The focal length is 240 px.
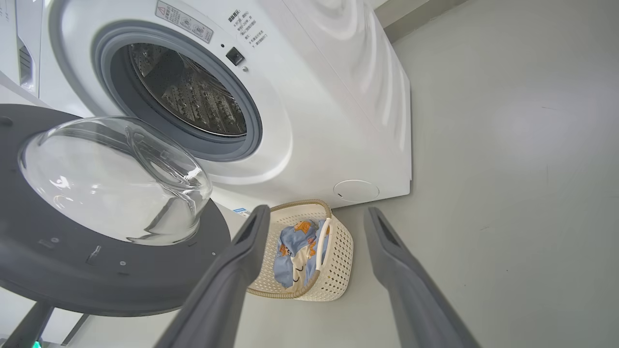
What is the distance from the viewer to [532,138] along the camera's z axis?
45.7 cm

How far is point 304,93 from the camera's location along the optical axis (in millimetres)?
370

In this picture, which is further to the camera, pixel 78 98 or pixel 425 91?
pixel 425 91

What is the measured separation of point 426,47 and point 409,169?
568mm

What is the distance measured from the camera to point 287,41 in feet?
1.03

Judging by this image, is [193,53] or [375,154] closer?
[193,53]

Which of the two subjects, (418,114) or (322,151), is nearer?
(322,151)

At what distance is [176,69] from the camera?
0.60 meters

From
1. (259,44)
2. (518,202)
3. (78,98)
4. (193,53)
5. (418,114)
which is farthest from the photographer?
(418,114)

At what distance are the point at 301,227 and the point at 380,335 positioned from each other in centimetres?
27.9

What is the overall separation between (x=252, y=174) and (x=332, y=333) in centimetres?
41.3

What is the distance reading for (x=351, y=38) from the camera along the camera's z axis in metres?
0.45

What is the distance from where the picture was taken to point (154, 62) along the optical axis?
1.781ft

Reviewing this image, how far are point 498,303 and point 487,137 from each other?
0.34 meters

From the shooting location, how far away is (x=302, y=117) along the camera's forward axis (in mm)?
411

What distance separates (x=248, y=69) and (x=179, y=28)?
0.360 ft

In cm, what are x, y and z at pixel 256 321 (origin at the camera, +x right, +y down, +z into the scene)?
(-14.6, 41.3, 65.9)

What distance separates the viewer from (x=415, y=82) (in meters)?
0.78

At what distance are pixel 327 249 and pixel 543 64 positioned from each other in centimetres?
64.1

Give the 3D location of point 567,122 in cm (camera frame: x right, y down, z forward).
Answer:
(48.4, -9.3, 42.9)

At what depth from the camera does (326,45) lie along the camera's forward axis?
378 mm

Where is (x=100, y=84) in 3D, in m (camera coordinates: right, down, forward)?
(-0.424, -0.178, 0.474)

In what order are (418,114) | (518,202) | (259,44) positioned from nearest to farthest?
(259,44)
(518,202)
(418,114)
